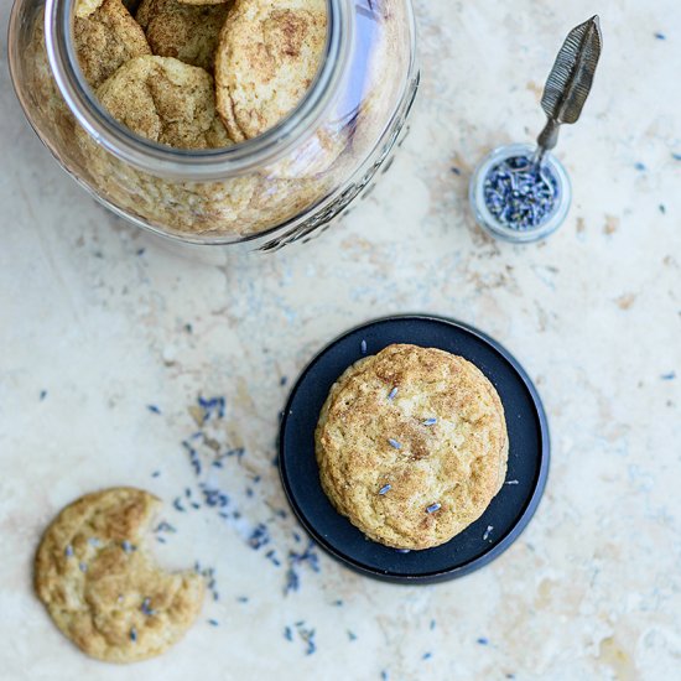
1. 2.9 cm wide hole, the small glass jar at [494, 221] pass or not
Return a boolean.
false
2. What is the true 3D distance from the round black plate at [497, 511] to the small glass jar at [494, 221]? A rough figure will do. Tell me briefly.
About 12 cm apart.
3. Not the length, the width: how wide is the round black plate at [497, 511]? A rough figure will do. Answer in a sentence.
I'd put it at 10 cm.
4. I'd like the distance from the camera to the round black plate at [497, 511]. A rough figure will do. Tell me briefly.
55 cm or so.
